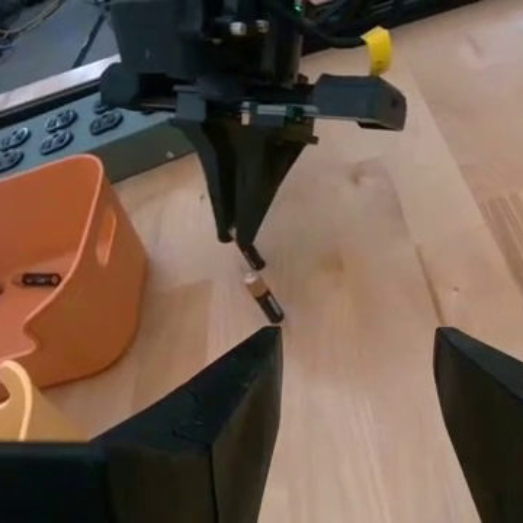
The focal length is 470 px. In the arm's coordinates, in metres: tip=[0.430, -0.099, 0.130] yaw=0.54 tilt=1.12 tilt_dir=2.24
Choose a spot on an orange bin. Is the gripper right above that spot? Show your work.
Orange bin: pixel (39, 223)
Spot straight below the gripper: (426, 510)
Offset right in the picture ≈ -0.256 m
Offset up in the picture ≈ 0.203 m
Picture right, in the arm's axes = (cos(yaw), sin(yaw)) = (cos(0.54), sin(0.54)) = (0.858, 0.514)
Picture up, in the arm's axes = (-sin(yaw), cos(yaw)) = (-0.514, 0.858)
Move = offset right × picture right + offset up × picture up = -0.256 × (0.858, 0.514) + 0.203 × (-0.514, 0.858) = (-0.324, 0.043) m
Target = tip + move = (0.430, -0.099) + (-0.324, 0.043) = (0.106, -0.056) m
Length of the move = √((-0.324)² + 0.043²) = 0.327 m
Lined up (within 0.02 m)? 0.327 ≥ 0.02, so no
